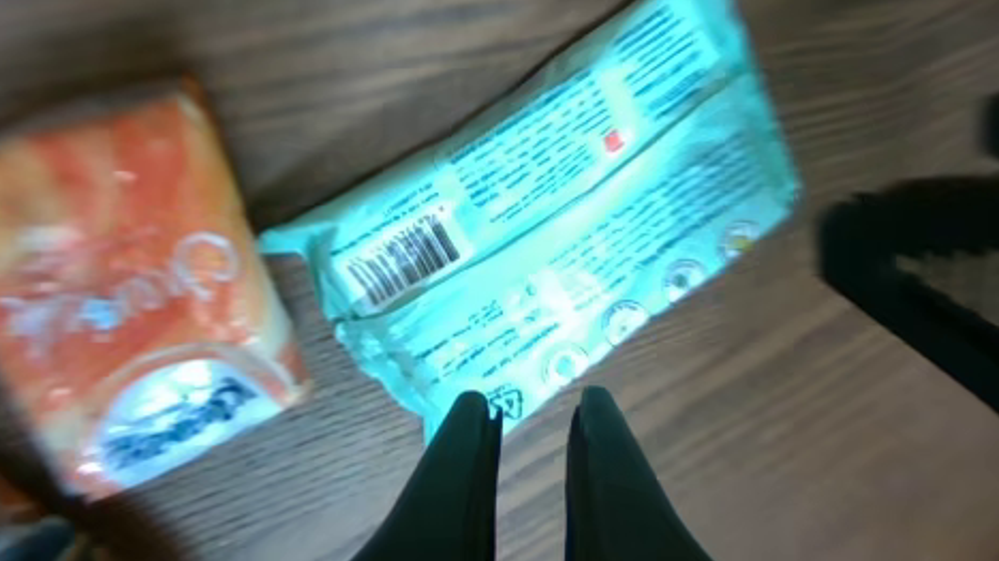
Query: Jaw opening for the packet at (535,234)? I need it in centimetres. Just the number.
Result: 6.8
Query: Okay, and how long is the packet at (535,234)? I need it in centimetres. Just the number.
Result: 12.5
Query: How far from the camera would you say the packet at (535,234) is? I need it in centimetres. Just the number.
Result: 16.9
